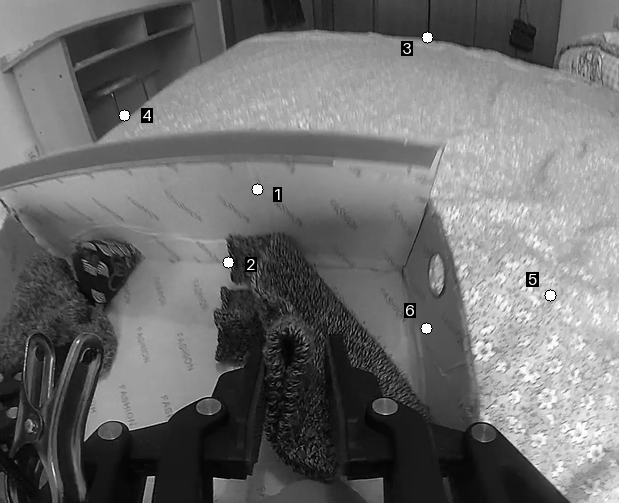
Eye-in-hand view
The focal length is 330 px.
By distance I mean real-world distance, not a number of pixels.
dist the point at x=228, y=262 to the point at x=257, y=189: 2.4 in
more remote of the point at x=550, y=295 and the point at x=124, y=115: the point at x=124, y=115
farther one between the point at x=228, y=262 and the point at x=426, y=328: the point at x=228, y=262
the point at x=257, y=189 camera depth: 5.4 in
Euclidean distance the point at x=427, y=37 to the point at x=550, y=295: 100.2 in
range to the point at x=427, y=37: 77.0 in
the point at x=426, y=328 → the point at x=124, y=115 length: 70.8 in
